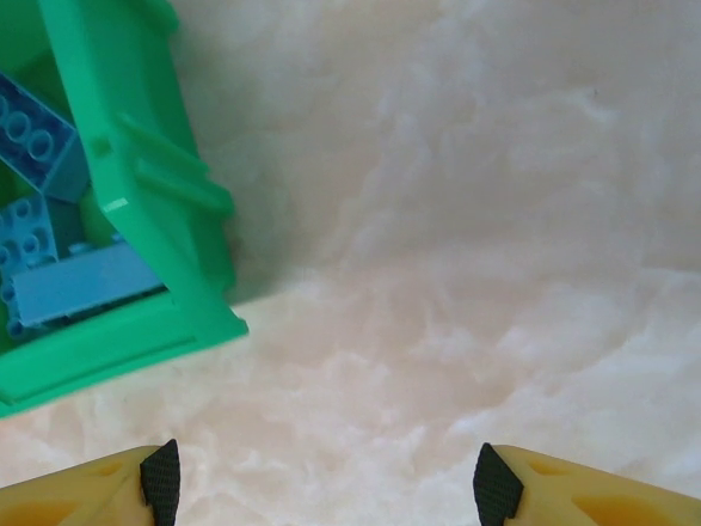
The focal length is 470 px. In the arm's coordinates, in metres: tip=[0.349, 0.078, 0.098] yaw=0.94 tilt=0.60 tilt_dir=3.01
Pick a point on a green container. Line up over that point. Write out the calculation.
Green container: pixel (92, 56)
Spot straight below the gripper: (397, 401)
Error right in the picture ≈ -0.071 m
Error up in the picture ≈ 0.104 m
Picture right, in the arm's axes = (cos(yaw), sin(yaw)) = (cos(0.94), sin(0.94)) = (0.590, 0.808)
Picture up, in the arm's axes = (-sin(yaw), cos(yaw)) = (-0.808, 0.590)
Move = error right × picture right + error up × picture up = -0.071 × (0.590, 0.808) + 0.104 × (-0.808, 0.590) = (-0.126, 0.004) m
Target = tip + move = (0.349, 0.078) + (-0.126, 0.004) = (0.223, 0.082) m
Distance to move = √((-0.126)² + 0.004²) = 0.126 m
Lined up to begin with (within 0.02 m)? 0.126 ≥ 0.02, so no
